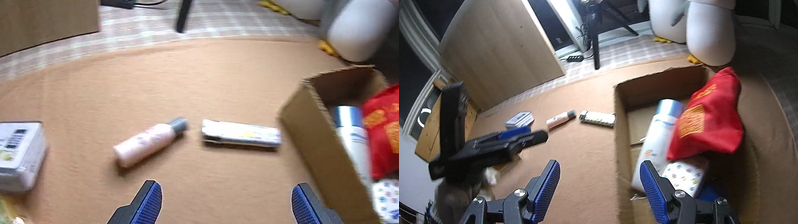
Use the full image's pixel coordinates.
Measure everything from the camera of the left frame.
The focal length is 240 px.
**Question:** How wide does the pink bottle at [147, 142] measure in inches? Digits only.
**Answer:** 0.9

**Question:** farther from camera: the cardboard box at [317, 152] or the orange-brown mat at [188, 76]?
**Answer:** orange-brown mat

